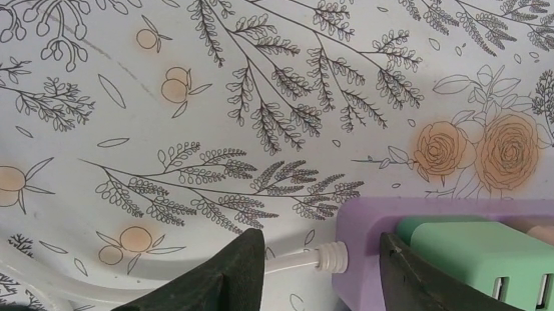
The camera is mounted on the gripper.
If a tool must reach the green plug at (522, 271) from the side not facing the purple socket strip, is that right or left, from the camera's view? right
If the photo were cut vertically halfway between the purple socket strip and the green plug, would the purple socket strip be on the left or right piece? left
